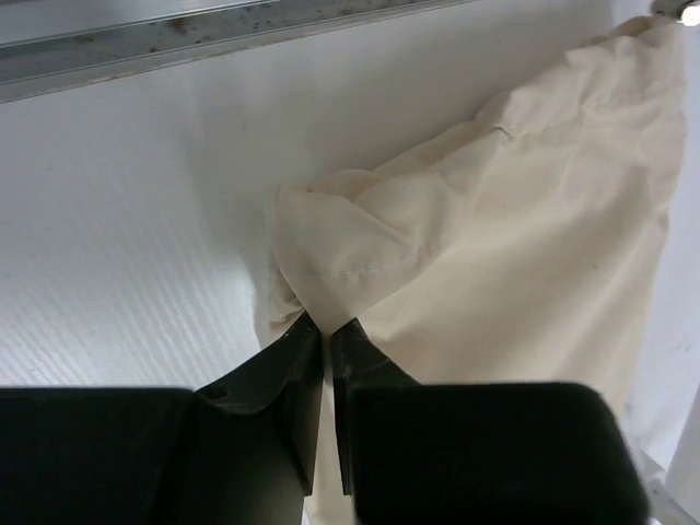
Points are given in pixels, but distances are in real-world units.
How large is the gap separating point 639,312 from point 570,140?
14.5cm

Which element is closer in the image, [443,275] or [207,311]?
[207,311]

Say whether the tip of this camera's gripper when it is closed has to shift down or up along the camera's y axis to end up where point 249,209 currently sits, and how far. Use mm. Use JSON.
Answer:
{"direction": "up", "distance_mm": 38}

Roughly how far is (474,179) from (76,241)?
146mm

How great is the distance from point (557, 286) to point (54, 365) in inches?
8.93

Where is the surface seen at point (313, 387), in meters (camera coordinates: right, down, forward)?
(-0.010, 0.031, 0.112)

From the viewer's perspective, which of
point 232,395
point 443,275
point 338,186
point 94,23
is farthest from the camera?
point 443,275

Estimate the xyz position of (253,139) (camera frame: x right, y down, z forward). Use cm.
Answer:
(-3.5, -4.5, 14.8)

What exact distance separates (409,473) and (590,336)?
10.42 inches

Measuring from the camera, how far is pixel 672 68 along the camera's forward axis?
0.210 meters

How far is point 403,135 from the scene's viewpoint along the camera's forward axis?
0.172m

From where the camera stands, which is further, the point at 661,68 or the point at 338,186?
the point at 661,68

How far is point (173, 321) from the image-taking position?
16.3 centimetres

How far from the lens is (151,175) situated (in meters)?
0.139

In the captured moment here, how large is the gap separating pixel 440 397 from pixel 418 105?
15.6cm

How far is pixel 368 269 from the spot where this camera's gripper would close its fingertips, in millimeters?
20

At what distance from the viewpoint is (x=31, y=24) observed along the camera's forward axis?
0.115m

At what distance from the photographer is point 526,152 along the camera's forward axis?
0.622ft

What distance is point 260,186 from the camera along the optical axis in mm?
156

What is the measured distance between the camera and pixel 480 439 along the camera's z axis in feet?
0.105

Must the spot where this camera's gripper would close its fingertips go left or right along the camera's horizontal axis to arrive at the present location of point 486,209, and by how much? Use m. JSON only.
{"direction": "right", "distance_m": 0.064}

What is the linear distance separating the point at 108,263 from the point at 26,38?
0.221 feet

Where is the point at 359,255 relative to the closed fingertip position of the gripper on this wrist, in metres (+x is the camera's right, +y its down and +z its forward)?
(0.008, -0.021, 0.001)

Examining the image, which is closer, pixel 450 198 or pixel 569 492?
pixel 569 492

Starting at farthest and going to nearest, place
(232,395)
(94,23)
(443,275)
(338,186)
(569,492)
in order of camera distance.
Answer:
(443,275), (338,186), (94,23), (232,395), (569,492)

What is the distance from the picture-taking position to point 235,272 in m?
0.165

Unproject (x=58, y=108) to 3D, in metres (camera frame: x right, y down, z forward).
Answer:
(-0.085, -0.046, 0.122)
